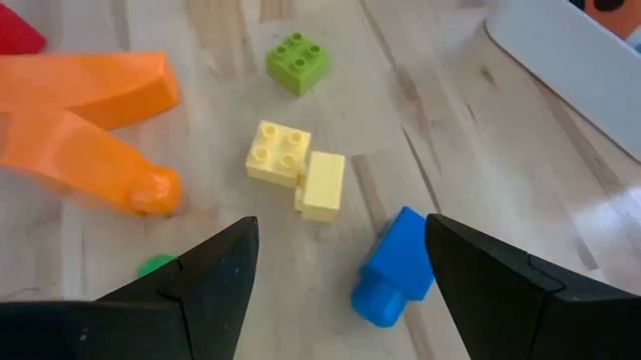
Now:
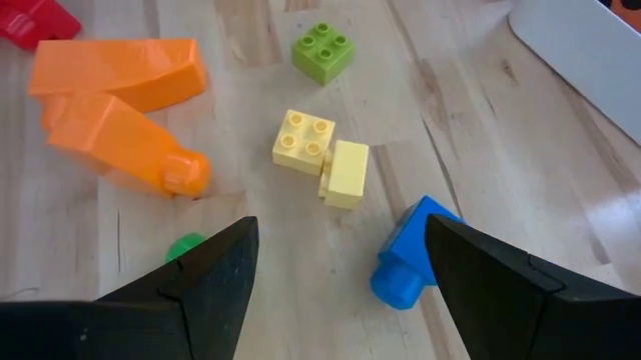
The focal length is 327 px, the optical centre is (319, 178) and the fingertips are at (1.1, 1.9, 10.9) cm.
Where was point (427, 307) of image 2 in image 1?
[412, 323]
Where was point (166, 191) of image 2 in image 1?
[134, 210]
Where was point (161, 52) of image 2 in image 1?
[128, 66]
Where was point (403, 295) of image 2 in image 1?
[384, 312]
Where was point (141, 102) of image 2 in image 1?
[106, 119]
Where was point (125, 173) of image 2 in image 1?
[88, 193]
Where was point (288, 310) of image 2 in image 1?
[266, 331]
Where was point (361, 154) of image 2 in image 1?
[337, 165]
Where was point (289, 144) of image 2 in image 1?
[263, 157]
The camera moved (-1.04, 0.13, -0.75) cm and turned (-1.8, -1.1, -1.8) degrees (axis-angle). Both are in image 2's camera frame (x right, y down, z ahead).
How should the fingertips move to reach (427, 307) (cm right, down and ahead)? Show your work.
Match in image 1: (412, 323)
Lens distortion: small
With the camera's turn undone = (412, 323) rotated by (1.8, 1.1, 1.8) degrees = (413, 315)
Parallax in x = 413 - 427 = -14 px
Pixels from centre = 413 - 319 = 94 px
Depth = (focal length * move right - pixels from centre * move ahead) / parallax = (327 * (-1.04) - 94 * (-0.75)) / (-14) = (-340.08 - (-70.5)) / (-14) = -269.58 / (-14) = 19.3 cm
Right of the camera: about 6.5 cm
Down from the camera: about 7.7 cm
From the fingertips = (right, down, depth) - fingertips = (6.5, 7.7, 19.3) - (1.1, 1.9, 10.9) = (5.4, 5.8, 8.4) cm
If I closed now, would that point be between the fingertips? no
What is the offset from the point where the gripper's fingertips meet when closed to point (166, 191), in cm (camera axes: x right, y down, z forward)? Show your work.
Match in image 1: (134, 210)
Lens distortion: small
With the camera's turn undone = (134, 210) rotated by (1.8, 1.1, 1.8) degrees = (142, 194)
Parallax in x = 142 - 166 = -24 px
Pixels from centre = 142 - 319 = -177 px
Depth = (focal length * move right - pixels from centre * move ahead) / parallax = (327 * (-1.04) - (-177) * (-0.75)) / (-24) = (-340.08 - 132.75) / (-24) = -472.83 / (-24) = 19.7 cm
Right of the camera = (x - centre x) * depth / focal length = (166 - 319) * 19.7 / 327 = -9.2 cm
Down from the camera = (y - centre y) * depth / focal length = (191 - 178) * 19.7 / 327 = 0.8 cm
From the fingertips = (right, down, depth) - fingertips = (-9.2, 0.8, 19.7) - (1.1, 1.9, 10.9) = (-10.3, -1.1, 8.8) cm
If I closed now, would that point be between the fingertips? no
